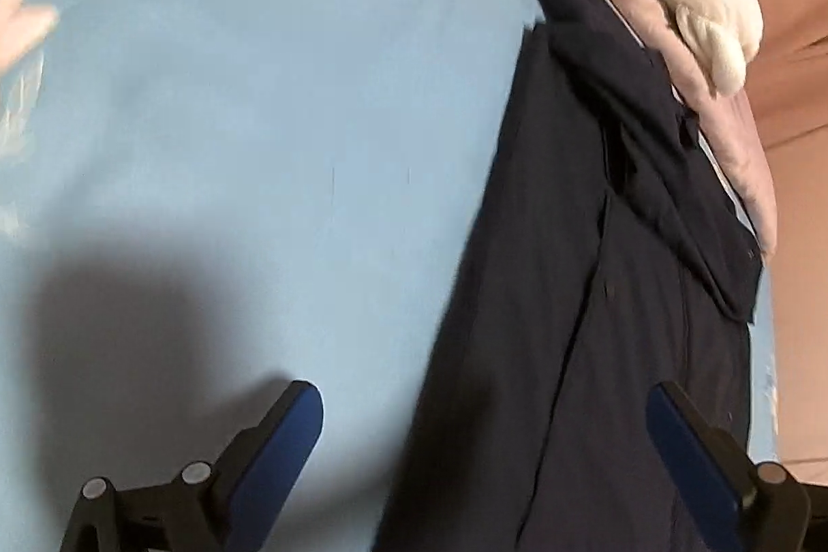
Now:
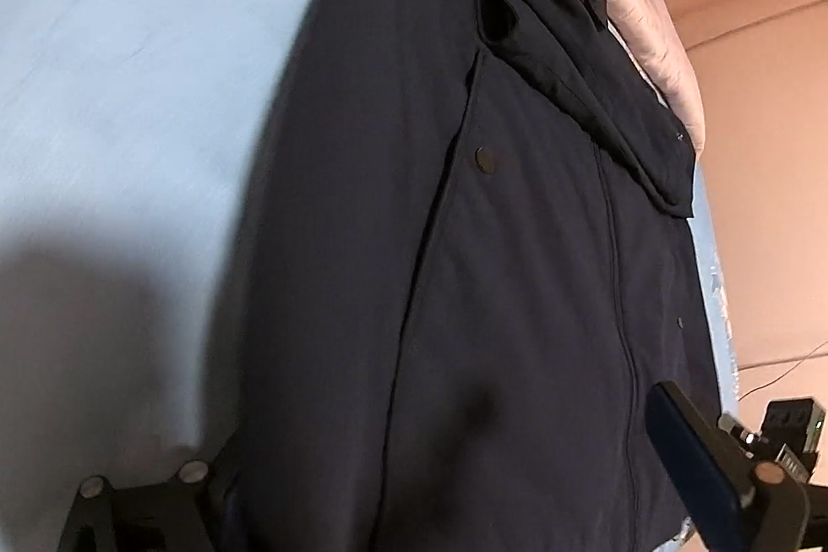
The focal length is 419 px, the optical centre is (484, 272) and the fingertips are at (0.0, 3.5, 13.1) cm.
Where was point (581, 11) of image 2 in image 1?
[681, 152]
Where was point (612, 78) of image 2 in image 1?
[699, 206]
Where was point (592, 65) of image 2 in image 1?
[685, 198]
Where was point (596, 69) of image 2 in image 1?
[688, 201]
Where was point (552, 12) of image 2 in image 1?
[659, 154]
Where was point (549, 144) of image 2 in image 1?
[649, 270]
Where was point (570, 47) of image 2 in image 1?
[670, 185]
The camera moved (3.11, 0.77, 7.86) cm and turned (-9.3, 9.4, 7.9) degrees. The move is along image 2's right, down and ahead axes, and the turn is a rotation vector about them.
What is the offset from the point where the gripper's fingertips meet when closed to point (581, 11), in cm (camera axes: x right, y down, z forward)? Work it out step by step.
Match in image 1: (681, 152)
Lens distortion: too large to triangulate
Estimated depth: about 24.9 cm
Right of the camera: about 6.9 cm
Down from the camera: about -18.5 cm
Offset = (right, down, depth) - fingertips = (6.9, -18.5, 24.9) - (0.0, 3.5, 13.1) = (6.9, -22.0, 11.8) cm
Between the fingers? no
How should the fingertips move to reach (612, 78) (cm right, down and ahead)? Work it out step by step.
Match in image 1: (699, 206)
Lens distortion: too large to triangulate
Estimated depth: about 29.5 cm
Right of the camera: about 10.1 cm
Down from the camera: about -15.4 cm
Offset = (right, down, depth) - fingertips = (10.1, -15.4, 29.5) - (0.0, 3.5, 13.1) = (10.1, -18.9, 16.4) cm
Between the fingers? no
